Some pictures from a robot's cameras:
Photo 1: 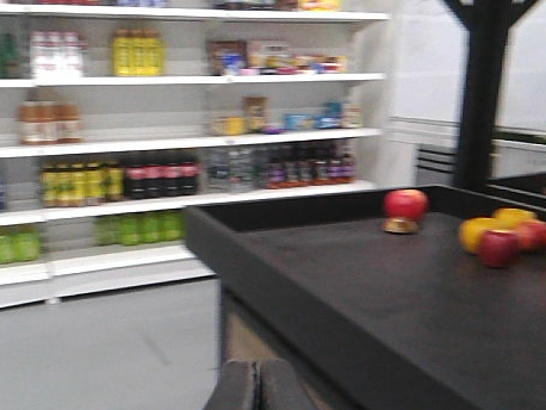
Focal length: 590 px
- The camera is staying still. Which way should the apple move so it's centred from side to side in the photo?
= left
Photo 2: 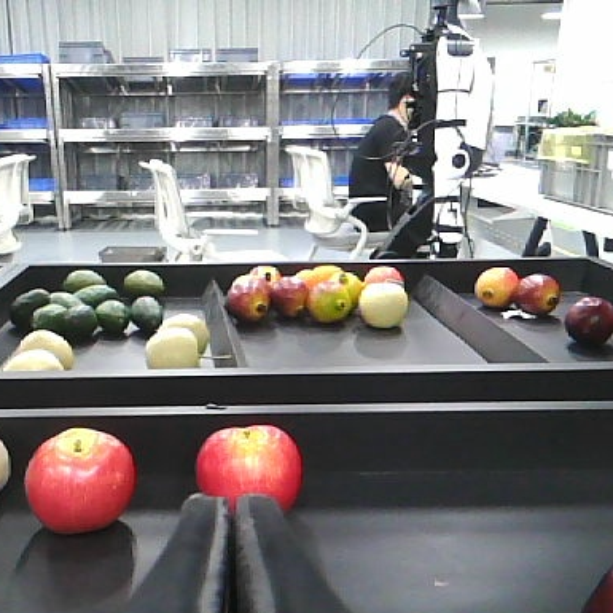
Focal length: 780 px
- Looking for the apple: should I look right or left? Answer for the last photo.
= left
